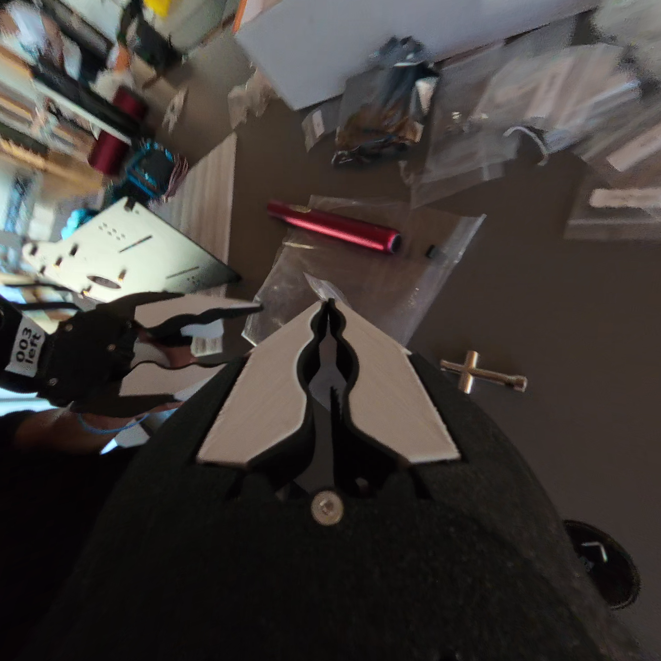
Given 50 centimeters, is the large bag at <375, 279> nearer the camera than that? yep
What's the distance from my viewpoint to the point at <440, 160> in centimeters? 20.4 centimeters
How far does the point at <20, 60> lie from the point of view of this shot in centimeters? 427.0 centimeters
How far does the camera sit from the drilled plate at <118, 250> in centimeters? 30.7 centimeters
